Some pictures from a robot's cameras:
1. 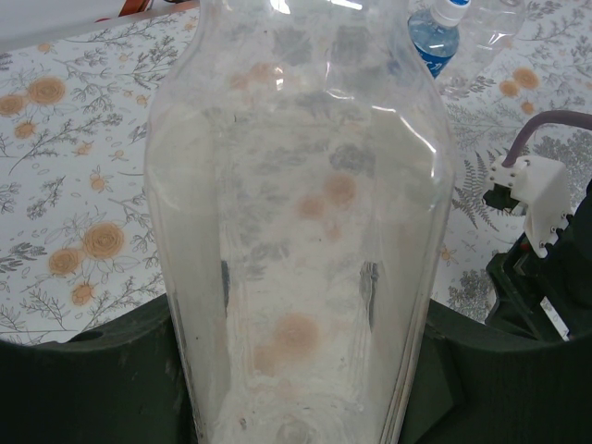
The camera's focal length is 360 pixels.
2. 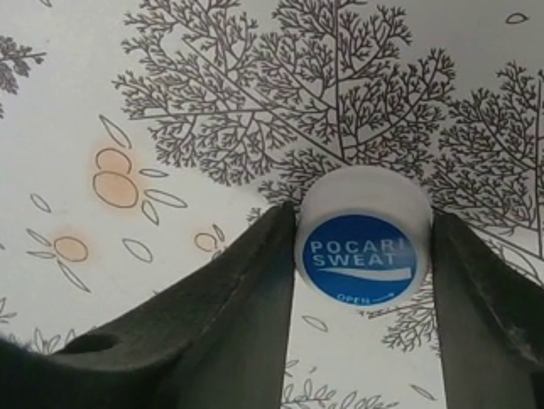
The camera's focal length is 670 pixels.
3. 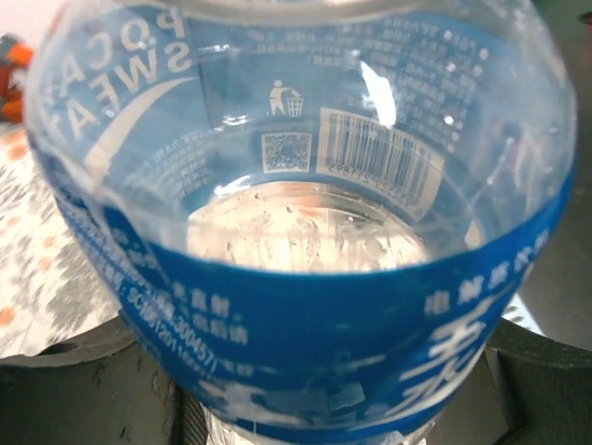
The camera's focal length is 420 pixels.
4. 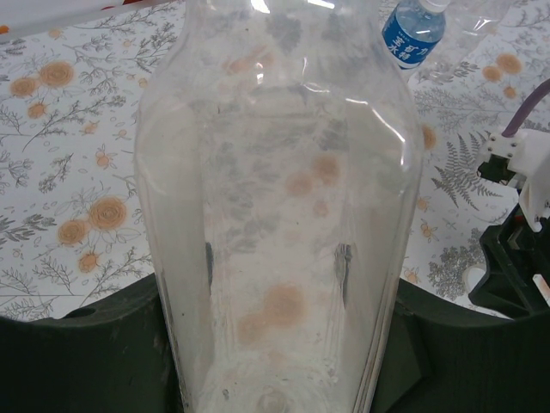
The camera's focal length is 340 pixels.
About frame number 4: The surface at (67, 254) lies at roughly 0.357 m from the camera.
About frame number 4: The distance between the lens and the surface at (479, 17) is 0.541 m.
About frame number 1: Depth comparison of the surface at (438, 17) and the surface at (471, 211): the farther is the surface at (471, 211).
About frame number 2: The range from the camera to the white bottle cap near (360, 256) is 0.138 m.
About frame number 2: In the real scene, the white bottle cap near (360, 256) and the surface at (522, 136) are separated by 0.042 m, point to point.
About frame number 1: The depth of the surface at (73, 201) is 0.382 m.
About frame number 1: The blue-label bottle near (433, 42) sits 0.367 m from the camera.
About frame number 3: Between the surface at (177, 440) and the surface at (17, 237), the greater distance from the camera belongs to the surface at (17, 237).
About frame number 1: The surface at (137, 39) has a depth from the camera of 0.465 m.
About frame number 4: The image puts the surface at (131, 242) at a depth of 0.369 m.
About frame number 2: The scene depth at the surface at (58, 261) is 0.181 m.
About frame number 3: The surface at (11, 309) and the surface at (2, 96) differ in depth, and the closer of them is the surface at (11, 309).
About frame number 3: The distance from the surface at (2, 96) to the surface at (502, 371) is 0.790 m.
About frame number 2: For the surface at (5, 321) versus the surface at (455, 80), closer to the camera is the surface at (455, 80).
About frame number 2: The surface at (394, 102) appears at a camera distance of 0.135 m.
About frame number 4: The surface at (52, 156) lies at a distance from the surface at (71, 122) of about 0.048 m.
